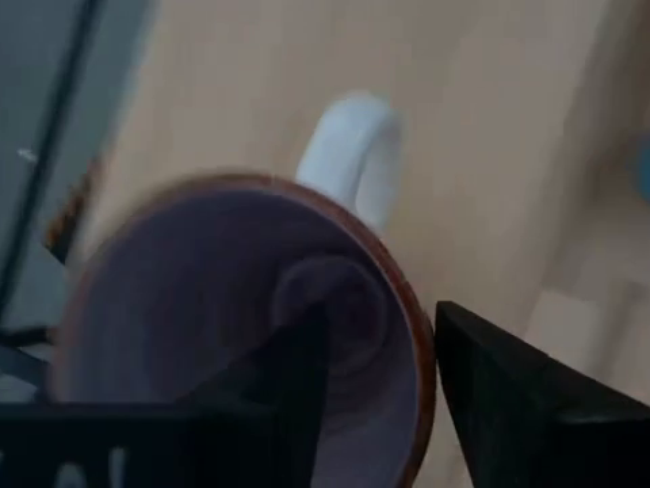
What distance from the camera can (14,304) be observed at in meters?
1.418

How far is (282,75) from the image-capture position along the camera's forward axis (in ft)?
0.654

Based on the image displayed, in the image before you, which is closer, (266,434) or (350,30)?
(266,434)

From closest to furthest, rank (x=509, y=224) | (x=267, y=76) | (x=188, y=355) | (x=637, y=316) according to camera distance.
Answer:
(x=188, y=355)
(x=509, y=224)
(x=267, y=76)
(x=637, y=316)

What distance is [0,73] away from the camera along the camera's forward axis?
1438 millimetres

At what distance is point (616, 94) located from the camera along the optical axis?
294mm

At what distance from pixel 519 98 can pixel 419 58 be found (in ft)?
0.147

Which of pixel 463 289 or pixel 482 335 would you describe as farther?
pixel 463 289

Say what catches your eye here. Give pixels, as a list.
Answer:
- lilac mug (240, 340)

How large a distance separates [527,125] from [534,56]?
0.092 ft

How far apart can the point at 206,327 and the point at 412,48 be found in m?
0.141

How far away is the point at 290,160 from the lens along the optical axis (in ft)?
0.650

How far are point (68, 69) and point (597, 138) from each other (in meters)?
1.531

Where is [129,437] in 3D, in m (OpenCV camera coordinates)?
(-0.015, 0.015, 0.035)

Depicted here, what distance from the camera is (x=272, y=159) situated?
0.200 meters

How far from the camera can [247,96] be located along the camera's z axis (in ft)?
0.668

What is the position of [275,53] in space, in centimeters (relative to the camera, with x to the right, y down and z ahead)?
(-2.2, -8.6, 20.0)

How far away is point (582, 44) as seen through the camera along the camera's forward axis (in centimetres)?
16.9
